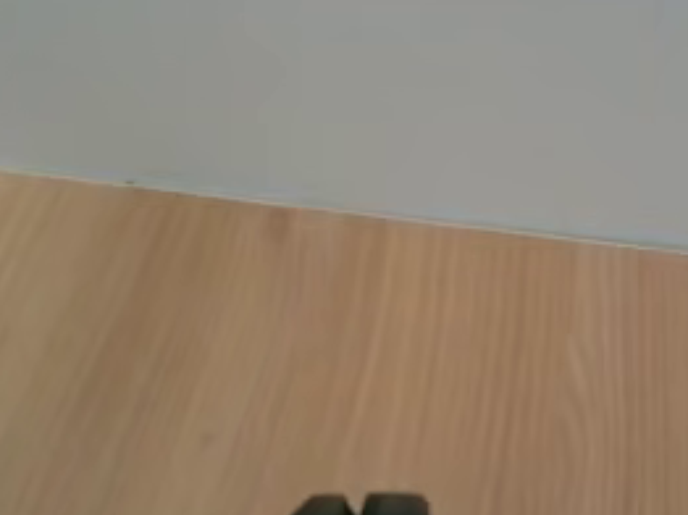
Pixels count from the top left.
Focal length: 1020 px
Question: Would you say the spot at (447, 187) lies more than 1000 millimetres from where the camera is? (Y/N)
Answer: N.

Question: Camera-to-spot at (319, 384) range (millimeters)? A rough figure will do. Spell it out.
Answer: Three hundred ninety-one millimetres.

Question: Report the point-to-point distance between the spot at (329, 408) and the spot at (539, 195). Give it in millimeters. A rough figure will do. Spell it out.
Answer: One hundred twenty-three millimetres.

